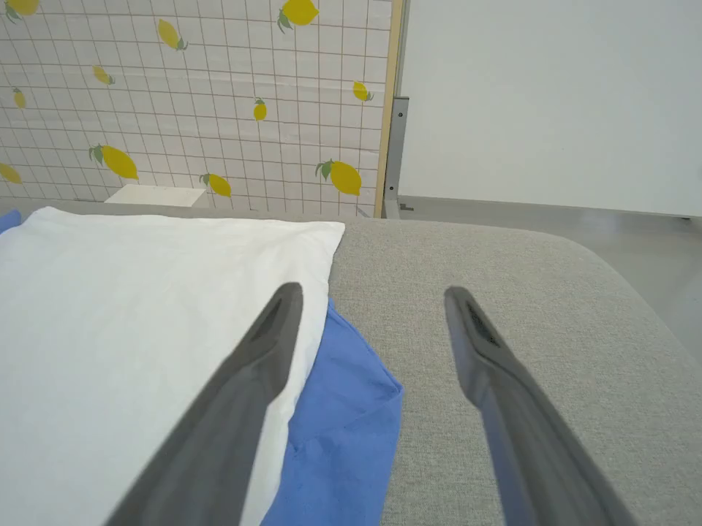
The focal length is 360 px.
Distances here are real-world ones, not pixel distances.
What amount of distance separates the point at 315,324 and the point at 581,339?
23.5 cm

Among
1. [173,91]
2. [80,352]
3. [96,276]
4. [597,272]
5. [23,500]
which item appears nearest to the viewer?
[23,500]

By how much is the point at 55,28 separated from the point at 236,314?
90.4cm

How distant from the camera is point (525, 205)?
1.158 m

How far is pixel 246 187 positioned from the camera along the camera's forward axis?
3.178 feet

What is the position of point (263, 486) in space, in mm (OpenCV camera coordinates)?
(-48, 123, 198)

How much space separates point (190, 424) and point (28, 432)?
242 millimetres

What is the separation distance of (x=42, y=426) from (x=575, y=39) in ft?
3.889

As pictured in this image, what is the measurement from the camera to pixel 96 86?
0.830m

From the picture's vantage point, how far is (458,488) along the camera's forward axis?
204mm

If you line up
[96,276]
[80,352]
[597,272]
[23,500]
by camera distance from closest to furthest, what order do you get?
[23,500] → [80,352] → [96,276] → [597,272]

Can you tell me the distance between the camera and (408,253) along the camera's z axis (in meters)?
0.397

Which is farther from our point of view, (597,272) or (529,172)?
(529,172)

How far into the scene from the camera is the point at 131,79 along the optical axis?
0.817 metres

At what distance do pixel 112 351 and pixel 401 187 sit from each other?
38.24 inches

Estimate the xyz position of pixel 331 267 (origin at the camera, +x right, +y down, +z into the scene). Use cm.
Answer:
(-1.9, 0.5, 36.4)

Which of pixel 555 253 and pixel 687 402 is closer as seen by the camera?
pixel 687 402

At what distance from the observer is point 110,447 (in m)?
0.212

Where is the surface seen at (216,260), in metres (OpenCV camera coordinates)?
(-0.131, -0.002, 0.355)

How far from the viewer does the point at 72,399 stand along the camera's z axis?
0.234 metres

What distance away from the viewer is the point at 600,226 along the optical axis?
1204mm

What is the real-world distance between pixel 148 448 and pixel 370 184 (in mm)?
811

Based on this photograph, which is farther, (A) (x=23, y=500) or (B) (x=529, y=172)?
(B) (x=529, y=172)
